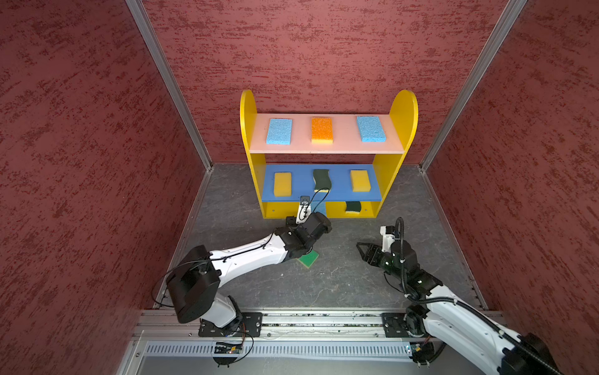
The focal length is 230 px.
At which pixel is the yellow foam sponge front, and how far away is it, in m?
(361, 182), 0.939 m
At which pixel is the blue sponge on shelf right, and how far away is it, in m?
(370, 129), 0.759 m
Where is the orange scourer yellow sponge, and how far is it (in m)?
(321, 128), 0.748 m
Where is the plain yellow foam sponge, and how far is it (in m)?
(282, 181), 0.953 m
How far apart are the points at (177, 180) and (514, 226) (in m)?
1.273
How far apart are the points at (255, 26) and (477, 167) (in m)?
0.975
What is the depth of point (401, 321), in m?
0.760
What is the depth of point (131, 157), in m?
0.725
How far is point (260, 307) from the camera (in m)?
0.804
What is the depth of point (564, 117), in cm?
59.0
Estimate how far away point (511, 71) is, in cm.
74.7
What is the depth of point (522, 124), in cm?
70.7
